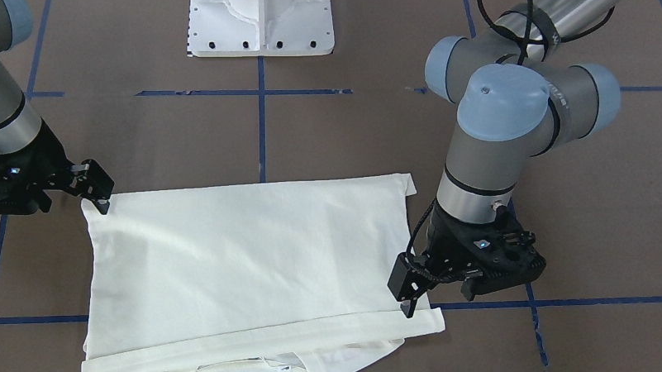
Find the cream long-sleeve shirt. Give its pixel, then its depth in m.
(194, 291), 0.829 m
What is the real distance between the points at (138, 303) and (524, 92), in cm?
58.0
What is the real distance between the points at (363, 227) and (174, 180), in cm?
31.1
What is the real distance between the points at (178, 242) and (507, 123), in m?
0.51
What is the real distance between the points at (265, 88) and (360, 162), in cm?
22.0
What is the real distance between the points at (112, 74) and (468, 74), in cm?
63.6
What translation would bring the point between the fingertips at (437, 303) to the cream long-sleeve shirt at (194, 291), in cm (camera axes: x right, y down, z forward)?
-33.5, -0.9, 7.8
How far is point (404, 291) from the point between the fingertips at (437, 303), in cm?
9.0
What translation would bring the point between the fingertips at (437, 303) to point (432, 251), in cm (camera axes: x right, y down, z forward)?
-2.7, -7.1, -9.2
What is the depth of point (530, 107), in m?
0.51
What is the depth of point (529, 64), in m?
0.62
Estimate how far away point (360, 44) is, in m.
1.06
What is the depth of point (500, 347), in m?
0.82
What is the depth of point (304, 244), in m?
0.87
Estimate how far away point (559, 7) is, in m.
0.68
